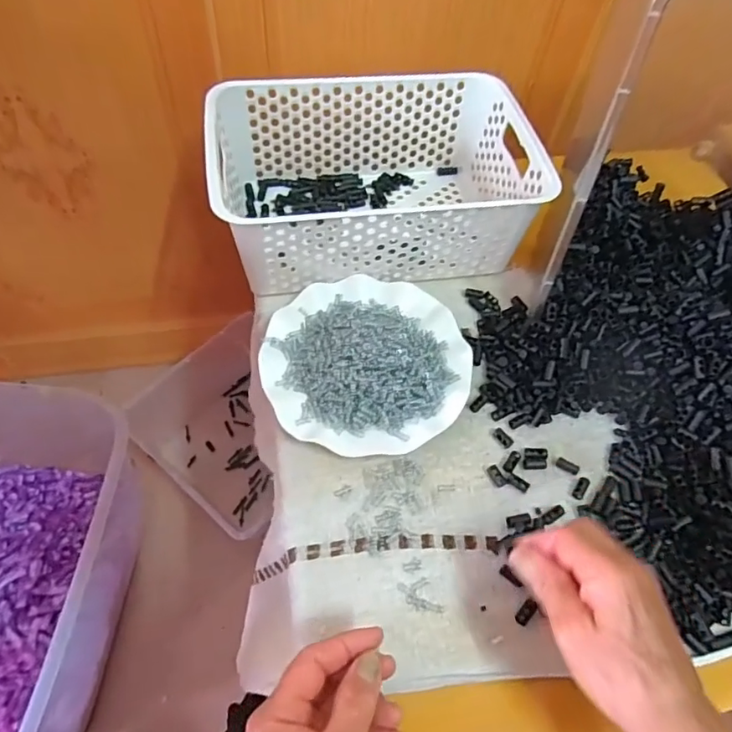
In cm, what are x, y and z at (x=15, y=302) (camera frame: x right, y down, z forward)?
(-57.8, -10.4, 88.1)

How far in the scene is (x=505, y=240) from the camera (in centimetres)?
51.3

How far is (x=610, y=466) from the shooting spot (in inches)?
17.93

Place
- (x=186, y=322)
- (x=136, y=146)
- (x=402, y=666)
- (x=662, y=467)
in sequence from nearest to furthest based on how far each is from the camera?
(x=402, y=666) < (x=662, y=467) < (x=136, y=146) < (x=186, y=322)

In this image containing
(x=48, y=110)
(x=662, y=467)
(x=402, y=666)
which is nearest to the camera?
(x=402, y=666)

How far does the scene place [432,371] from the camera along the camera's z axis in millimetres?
461

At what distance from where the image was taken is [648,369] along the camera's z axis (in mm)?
469

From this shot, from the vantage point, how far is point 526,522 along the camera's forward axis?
42.3 centimetres

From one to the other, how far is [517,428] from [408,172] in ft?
1.123

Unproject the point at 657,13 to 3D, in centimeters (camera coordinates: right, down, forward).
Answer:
(17.8, -21.5, 32.7)

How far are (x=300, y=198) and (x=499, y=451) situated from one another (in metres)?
0.355

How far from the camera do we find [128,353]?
1069 mm

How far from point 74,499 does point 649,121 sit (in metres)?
1.085

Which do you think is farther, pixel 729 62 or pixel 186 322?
pixel 186 322

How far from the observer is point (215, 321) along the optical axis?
3.288 ft

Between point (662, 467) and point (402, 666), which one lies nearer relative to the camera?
point (402, 666)

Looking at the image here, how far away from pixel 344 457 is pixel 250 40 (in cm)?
46.3

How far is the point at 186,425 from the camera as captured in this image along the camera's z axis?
96.3 centimetres

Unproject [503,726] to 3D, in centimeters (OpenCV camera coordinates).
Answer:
(9.5, 24.7, 36.7)

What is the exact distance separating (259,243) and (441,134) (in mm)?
286

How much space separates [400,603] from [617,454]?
0.226m

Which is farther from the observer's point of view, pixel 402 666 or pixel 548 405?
pixel 548 405

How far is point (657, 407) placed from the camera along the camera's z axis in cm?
46.2
